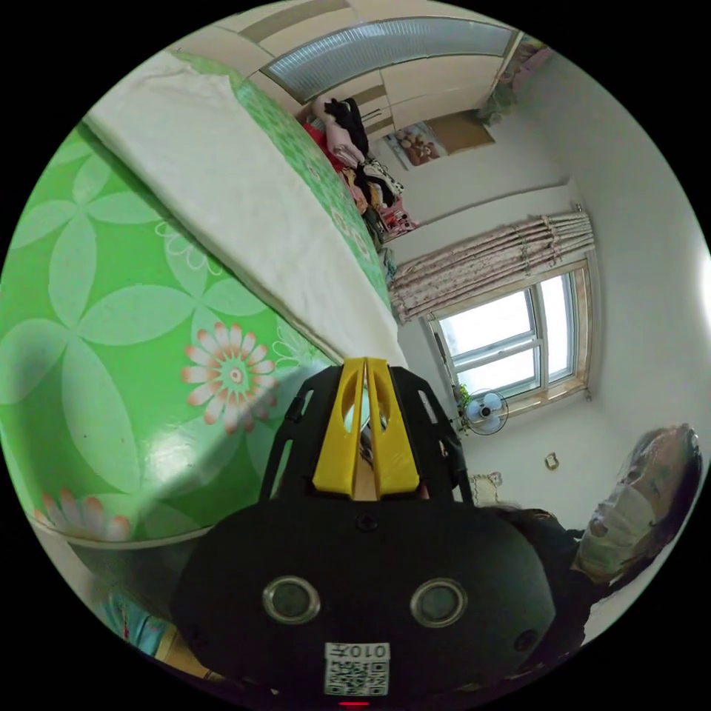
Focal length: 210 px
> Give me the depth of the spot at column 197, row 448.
About 9.3 centimetres from the camera.
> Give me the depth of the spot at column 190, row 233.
About 10.9 centimetres from the camera.
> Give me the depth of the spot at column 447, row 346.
About 269.3 centimetres from the camera.
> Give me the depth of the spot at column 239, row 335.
About 14.5 centimetres from the camera.
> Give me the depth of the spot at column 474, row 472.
About 254.0 centimetres from the camera.
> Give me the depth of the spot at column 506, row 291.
About 192.1 centimetres from the camera.
